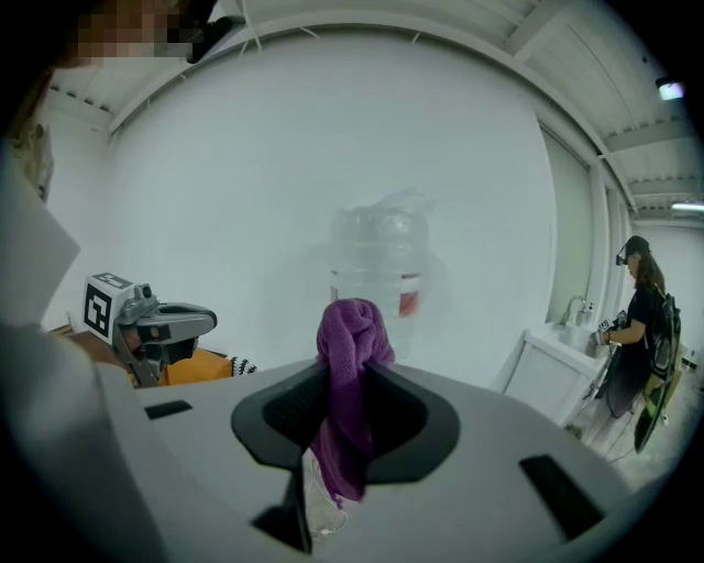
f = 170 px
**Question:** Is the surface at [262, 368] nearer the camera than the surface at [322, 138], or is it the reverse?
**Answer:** The surface at [322, 138]

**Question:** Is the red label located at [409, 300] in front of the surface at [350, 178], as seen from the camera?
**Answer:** Yes

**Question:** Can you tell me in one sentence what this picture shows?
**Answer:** A fisheye view from a gripper shows its black jaws in a white room, with a large clear plastic container against the wall, another gripper with a black-and-white marker on the left, and a person in a dark cap at a sink on the right.

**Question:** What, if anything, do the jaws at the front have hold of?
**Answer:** a purple cloth

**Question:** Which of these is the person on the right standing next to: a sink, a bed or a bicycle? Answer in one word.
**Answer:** sink

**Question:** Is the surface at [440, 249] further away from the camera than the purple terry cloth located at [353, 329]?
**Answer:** Yes

